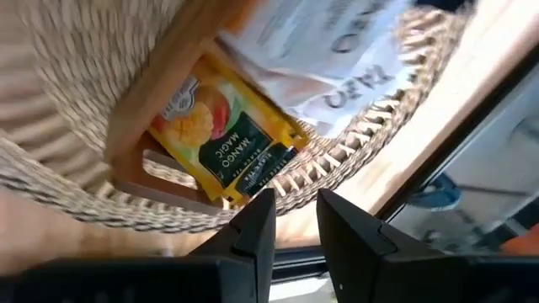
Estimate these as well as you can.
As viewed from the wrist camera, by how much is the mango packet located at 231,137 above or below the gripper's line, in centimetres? up by 1.0
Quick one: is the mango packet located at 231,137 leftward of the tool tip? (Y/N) Y
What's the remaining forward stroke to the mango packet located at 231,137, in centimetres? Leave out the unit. 5.0
